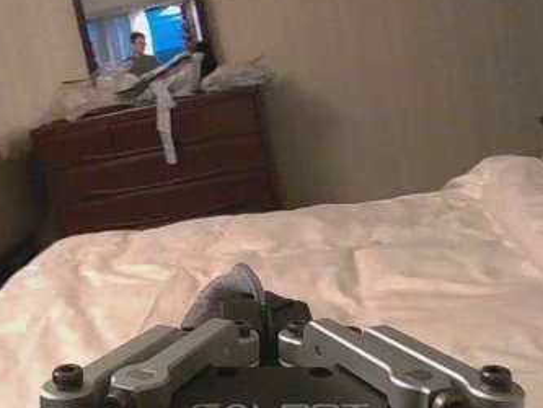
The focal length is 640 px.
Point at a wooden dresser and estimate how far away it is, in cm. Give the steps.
Location: (110, 180)
Endpoints: (45, 187), (268, 146)
Size in pixels = sqrt((268 - 45)**2 + (187 - 146)**2) = 227 px
Physical size ~ 115.5 cm
Distance from the camera = focal length * physical size / size in pixels = 640 * 115.5 / 227 = 325.6 cm
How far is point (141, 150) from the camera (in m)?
3.182
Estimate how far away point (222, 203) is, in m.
3.182
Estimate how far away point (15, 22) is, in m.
3.652
